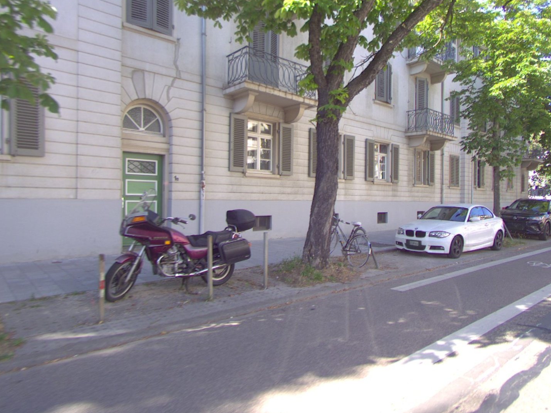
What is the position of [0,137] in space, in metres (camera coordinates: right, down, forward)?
(-5.46, -1.33, 7.70)

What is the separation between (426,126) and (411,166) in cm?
211

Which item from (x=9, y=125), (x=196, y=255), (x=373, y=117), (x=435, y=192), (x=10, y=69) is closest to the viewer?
(x=10, y=69)

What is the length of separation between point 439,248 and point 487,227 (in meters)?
2.20

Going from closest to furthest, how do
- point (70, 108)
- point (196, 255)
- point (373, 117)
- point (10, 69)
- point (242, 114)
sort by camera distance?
1. point (10, 69)
2. point (196, 255)
3. point (70, 108)
4. point (242, 114)
5. point (373, 117)

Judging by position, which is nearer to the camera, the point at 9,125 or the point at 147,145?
the point at 9,125

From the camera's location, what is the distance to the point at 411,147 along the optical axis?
17.8 metres

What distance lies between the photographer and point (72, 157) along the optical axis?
27.6ft

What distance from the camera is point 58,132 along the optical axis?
819 cm

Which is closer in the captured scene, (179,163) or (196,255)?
(196,255)

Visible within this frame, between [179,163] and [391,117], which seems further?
[391,117]

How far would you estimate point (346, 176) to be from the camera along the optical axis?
14629 millimetres

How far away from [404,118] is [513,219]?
6.10m

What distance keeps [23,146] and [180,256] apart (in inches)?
176

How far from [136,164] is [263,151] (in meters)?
4.46

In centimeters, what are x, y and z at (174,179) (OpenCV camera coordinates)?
(-267, -69, 1018)

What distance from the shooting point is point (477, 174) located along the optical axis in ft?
71.5

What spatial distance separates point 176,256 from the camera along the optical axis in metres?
5.77

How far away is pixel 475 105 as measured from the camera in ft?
42.9

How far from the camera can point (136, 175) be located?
32.5ft

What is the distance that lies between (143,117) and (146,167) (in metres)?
2.26

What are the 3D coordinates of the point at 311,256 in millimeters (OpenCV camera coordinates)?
(711, 943, 7467)

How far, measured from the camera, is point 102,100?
873cm
